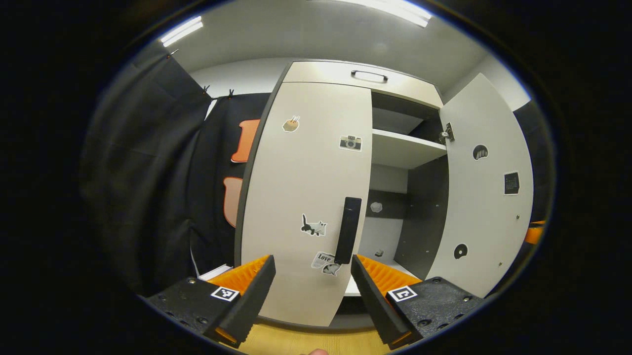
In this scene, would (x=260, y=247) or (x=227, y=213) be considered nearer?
(x=260, y=247)

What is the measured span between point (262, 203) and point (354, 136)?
251 mm

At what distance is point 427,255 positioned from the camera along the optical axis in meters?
0.34

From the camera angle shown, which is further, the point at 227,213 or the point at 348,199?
the point at 227,213

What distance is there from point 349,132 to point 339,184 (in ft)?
0.43

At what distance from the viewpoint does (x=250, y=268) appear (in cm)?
10.5

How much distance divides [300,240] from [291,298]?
0.18 meters

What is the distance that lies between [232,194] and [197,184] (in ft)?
0.82

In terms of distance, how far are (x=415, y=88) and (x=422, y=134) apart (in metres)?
0.20

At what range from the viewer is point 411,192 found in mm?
549

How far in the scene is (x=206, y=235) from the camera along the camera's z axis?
73.9cm

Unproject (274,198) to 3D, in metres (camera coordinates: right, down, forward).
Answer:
(-0.081, 0.043, 0.309)

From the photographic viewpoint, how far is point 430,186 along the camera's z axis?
428 mm

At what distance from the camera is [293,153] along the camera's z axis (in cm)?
32.3

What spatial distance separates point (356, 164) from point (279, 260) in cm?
27.9

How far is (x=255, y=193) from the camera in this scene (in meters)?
0.31

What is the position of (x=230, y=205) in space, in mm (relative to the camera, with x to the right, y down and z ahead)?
(-460, 158, 762)

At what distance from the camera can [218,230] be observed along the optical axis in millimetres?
769

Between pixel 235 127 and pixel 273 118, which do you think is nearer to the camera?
pixel 273 118

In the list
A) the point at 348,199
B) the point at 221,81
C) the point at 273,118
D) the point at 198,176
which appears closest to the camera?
the point at 348,199

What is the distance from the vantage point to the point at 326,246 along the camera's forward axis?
28.9 centimetres

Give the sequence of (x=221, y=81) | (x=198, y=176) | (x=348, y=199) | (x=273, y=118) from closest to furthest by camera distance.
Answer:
(x=348, y=199), (x=273, y=118), (x=198, y=176), (x=221, y=81)

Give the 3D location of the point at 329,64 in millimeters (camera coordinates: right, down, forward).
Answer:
(46, -431, 381)
